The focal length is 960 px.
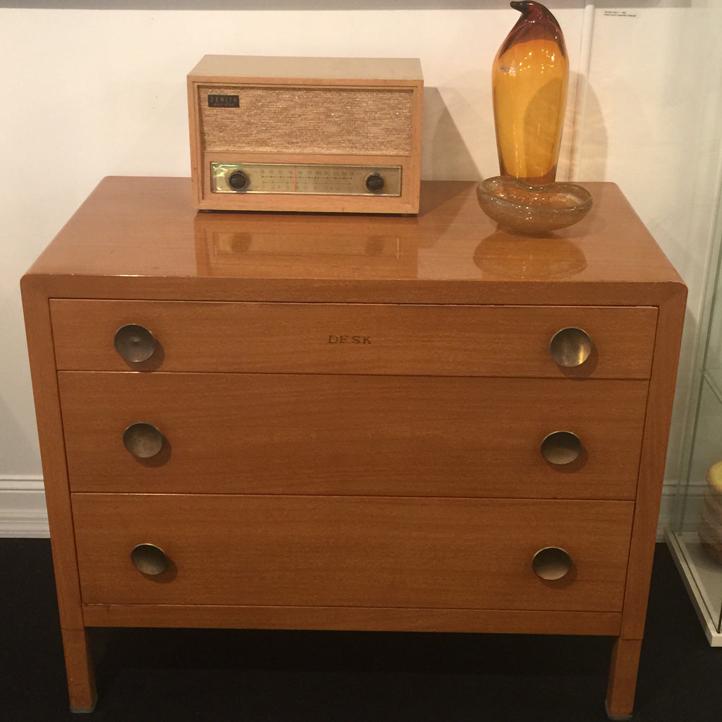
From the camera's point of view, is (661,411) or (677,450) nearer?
(661,411)

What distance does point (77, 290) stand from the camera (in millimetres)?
1326

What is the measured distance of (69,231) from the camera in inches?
57.7

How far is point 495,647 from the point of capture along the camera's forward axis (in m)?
1.79

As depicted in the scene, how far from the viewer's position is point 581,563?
1507mm

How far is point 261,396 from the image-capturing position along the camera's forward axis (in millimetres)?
1400

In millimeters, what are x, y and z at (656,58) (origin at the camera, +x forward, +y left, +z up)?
(1690, -519, 533)

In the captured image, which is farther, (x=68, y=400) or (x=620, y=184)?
(x=620, y=184)

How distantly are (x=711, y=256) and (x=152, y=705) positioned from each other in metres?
1.31

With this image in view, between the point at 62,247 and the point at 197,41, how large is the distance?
51cm

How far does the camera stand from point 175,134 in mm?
1750

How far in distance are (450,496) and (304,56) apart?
804 millimetres

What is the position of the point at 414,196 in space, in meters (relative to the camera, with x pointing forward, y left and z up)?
(1.52, -0.09, 0.26)

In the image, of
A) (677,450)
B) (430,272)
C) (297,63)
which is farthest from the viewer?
(677,450)

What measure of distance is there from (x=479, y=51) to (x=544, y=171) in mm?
274

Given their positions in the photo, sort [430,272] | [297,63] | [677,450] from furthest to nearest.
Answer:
[677,450]
[297,63]
[430,272]

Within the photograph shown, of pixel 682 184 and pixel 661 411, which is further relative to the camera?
pixel 682 184

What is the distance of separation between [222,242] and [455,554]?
0.60 metres

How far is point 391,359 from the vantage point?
4.49 feet

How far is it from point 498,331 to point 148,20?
2.80ft

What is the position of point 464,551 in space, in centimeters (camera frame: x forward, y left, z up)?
(151, -16, -30)

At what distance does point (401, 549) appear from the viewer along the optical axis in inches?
59.3

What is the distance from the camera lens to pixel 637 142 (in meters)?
1.75
